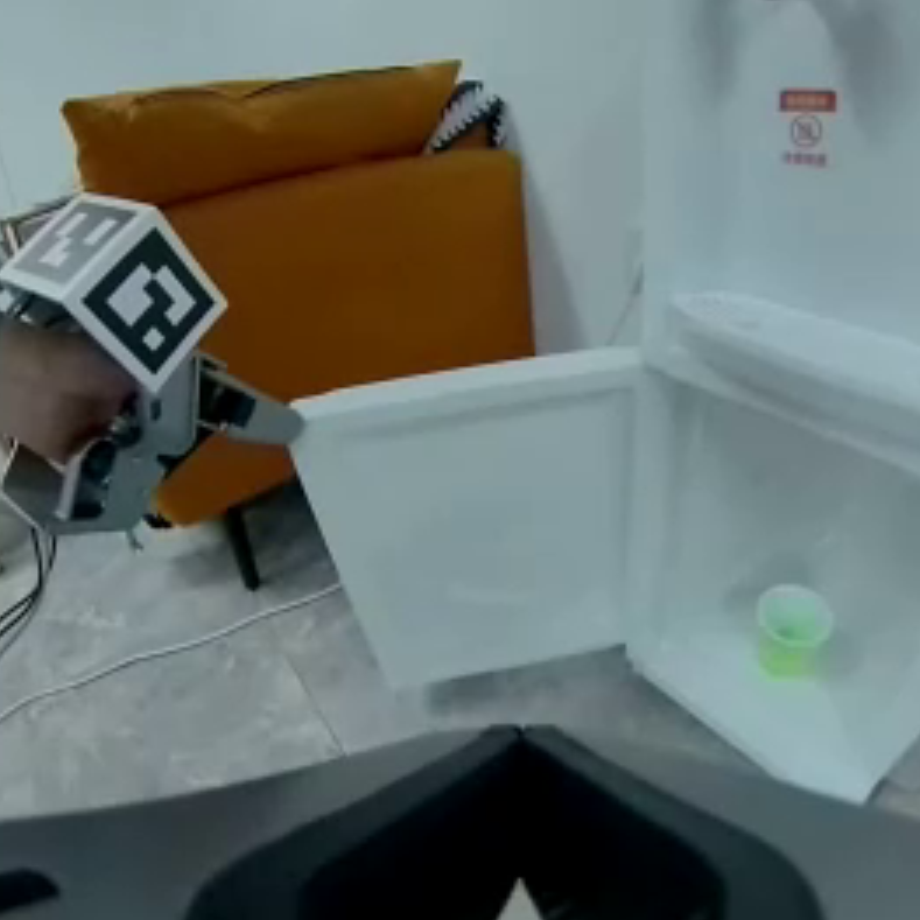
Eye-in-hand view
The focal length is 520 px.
From the image, the width of the door is estimated at 25.0 cm.
